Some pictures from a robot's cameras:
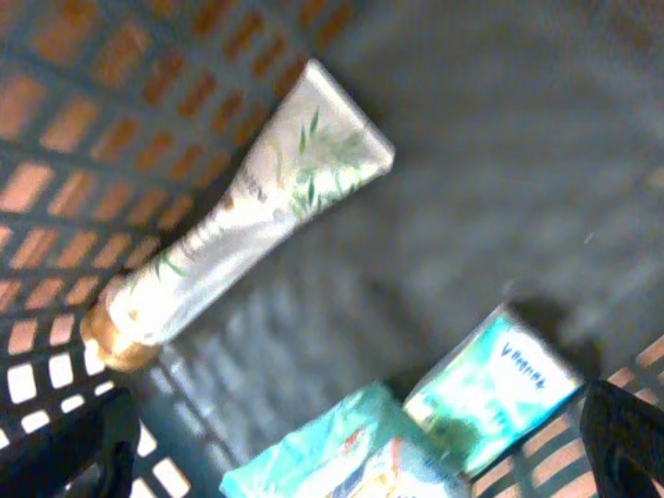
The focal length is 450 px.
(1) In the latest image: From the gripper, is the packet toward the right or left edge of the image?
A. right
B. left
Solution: A
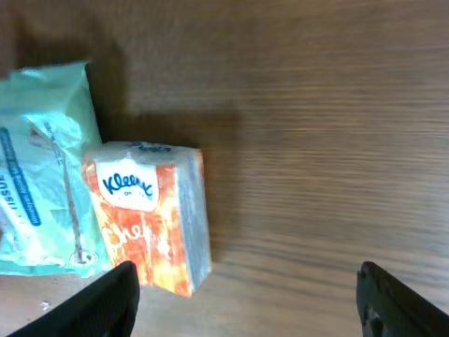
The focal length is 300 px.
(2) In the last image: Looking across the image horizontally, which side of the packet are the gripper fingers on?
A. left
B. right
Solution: B
